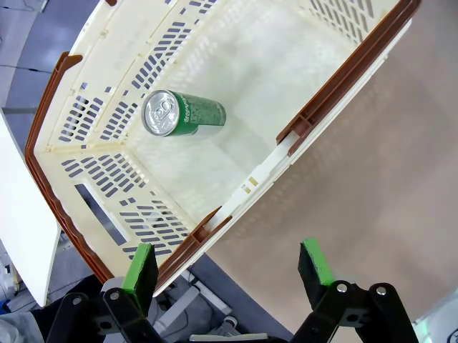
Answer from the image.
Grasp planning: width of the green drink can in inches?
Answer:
1.8 inches
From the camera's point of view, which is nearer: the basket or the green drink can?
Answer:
the green drink can
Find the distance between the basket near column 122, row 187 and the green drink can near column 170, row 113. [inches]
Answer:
6.5 inches
